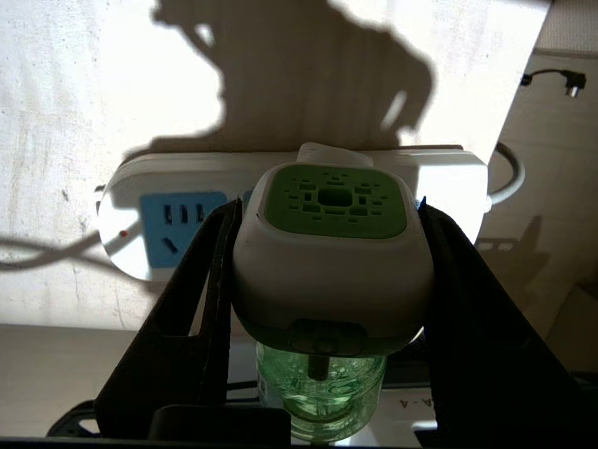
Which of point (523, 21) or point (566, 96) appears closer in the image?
point (523, 21)

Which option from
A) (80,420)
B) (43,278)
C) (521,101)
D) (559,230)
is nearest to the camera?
(43,278)

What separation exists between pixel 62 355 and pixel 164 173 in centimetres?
124.2

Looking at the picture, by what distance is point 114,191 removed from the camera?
0.17m

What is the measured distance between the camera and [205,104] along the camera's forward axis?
0.18 metres

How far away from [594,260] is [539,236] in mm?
234

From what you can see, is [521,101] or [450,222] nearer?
[450,222]

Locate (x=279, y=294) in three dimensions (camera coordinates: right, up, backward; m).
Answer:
(-0.005, -0.017, -0.099)

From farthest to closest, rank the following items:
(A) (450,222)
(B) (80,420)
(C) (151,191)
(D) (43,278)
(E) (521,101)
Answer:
(E) (521,101) > (B) (80,420) > (D) (43,278) > (C) (151,191) > (A) (450,222)

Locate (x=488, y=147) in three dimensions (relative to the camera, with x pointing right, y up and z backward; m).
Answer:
(0.098, 0.040, -0.211)

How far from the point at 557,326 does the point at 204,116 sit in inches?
59.36

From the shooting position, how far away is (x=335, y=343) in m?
0.10

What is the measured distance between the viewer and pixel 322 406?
0.12 metres

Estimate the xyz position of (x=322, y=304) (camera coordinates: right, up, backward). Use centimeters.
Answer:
(0.6, -1.9, -9.8)

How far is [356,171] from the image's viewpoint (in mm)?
125

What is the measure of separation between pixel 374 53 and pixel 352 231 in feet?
0.37

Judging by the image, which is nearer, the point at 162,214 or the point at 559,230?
the point at 162,214

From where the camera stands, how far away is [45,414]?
4.098 ft

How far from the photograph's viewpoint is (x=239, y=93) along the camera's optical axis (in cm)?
18.2

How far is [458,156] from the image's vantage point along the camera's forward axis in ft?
0.63

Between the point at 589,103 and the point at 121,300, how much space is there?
48.15 inches

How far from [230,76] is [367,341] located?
130 mm

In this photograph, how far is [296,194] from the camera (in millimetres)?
114
